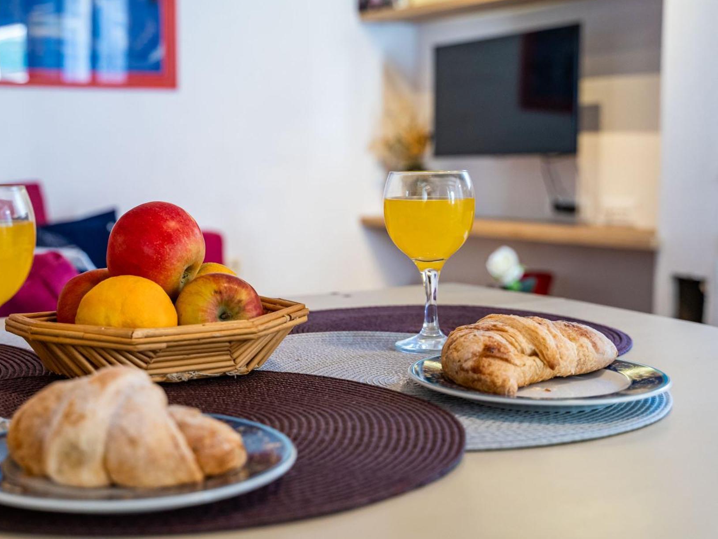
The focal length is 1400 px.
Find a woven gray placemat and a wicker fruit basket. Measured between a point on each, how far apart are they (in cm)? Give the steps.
Woven gray placemat: at (474, 416), depth ≈ 100.0 cm
Wicker fruit basket: at (161, 345), depth ≈ 103.5 cm
Difference across the image ≈ 23.2 cm
Depth difference = 103.5 - 100.0 = 3.5 cm
Distance = √(difference across the image² + depth difference²) = √(23.2² + 3.5²) = 23.5 cm
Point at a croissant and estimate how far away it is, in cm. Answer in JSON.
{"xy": [118, 435], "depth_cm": 79.6}
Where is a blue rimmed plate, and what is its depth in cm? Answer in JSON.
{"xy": [53, 496], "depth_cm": 78.6}
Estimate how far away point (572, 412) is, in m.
1.01
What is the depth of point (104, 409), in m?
0.80
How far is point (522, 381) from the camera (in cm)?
101.8
